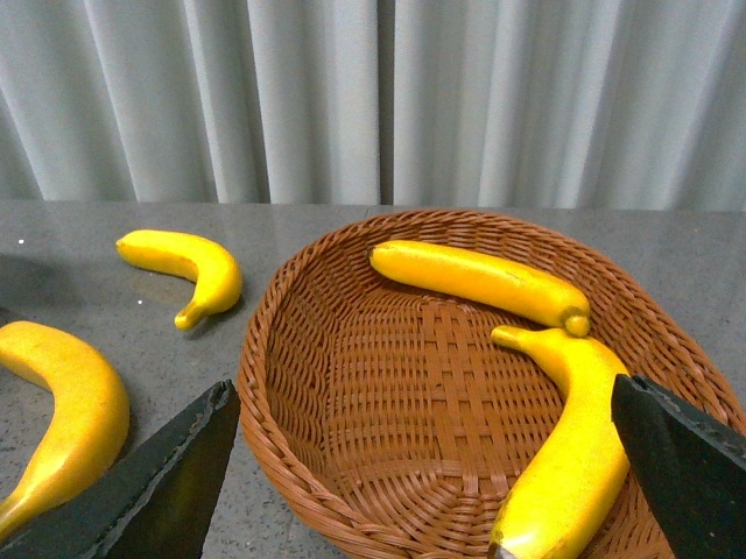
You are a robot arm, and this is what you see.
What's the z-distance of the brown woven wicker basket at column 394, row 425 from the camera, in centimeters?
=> 28.5
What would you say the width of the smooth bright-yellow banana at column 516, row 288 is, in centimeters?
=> 3.9
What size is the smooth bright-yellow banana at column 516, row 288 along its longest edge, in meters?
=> 0.180
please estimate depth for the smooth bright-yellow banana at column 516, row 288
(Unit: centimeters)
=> 35.8
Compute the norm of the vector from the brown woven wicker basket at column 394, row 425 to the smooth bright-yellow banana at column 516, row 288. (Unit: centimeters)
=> 14.8
